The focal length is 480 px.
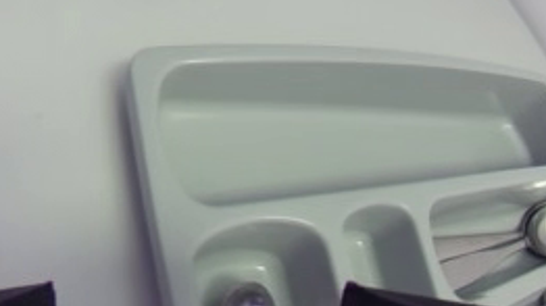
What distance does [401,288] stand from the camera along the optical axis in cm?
21.8

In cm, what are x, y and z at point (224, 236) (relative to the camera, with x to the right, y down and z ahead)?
(-1.9, 3.3, 18.6)

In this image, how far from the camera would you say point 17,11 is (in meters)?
0.228

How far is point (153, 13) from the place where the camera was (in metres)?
0.269

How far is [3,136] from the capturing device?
191 mm

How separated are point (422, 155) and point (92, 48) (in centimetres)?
22.0

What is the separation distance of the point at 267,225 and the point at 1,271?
0.112m

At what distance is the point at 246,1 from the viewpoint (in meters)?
0.314

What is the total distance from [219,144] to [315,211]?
0.068 m

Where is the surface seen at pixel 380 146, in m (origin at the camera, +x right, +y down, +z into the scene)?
(0.069, -0.004, 0.298)

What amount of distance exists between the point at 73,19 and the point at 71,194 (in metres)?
0.107

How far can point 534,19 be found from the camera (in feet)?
1.906

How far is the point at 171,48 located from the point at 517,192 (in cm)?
23.1

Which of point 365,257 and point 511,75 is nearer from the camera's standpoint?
point 365,257

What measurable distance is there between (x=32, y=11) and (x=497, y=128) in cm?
36.6

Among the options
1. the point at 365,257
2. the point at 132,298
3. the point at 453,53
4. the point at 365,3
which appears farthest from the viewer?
the point at 453,53

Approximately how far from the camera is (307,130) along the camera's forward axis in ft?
0.900

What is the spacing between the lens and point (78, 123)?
0.213m

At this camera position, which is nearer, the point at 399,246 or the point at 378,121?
the point at 399,246

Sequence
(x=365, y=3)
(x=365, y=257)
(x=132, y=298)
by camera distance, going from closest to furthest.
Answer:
(x=132, y=298) < (x=365, y=257) < (x=365, y=3)

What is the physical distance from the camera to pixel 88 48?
236 mm

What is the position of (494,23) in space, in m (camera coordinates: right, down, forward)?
(0.267, -0.153, 0.507)

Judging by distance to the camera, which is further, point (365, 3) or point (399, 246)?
point (365, 3)
